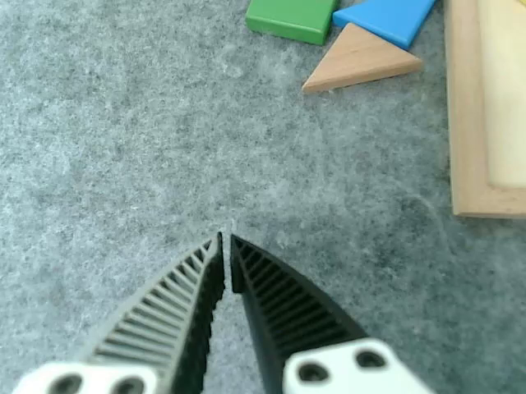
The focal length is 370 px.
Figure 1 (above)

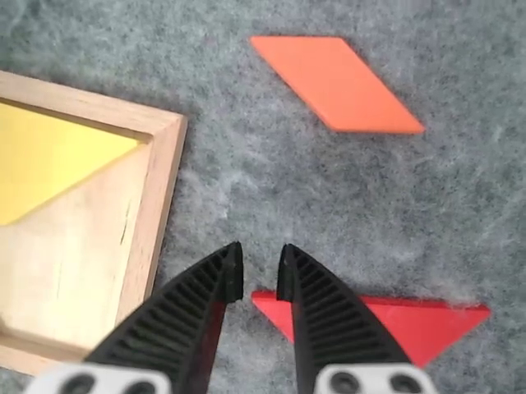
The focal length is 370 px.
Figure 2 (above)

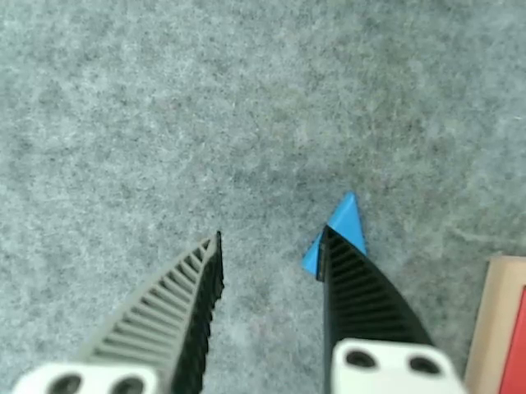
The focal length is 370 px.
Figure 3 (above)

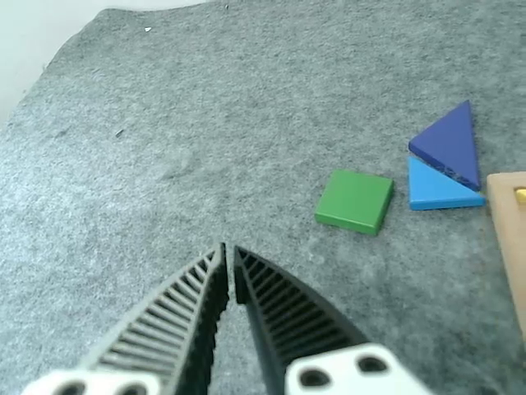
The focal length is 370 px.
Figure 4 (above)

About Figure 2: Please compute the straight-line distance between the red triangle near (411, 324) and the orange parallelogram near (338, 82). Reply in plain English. About 3.9 inches.
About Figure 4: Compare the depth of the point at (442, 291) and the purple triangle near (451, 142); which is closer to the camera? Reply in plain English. It looks like the point at (442, 291) is nearer.
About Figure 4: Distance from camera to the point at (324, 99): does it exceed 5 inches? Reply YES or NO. YES.
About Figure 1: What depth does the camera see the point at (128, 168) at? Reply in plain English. It's roughly 4.0 inches from the lens.
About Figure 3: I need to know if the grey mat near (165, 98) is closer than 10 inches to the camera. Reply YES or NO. YES.
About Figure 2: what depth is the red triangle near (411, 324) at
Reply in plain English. I'd estimate 5.9 inches.
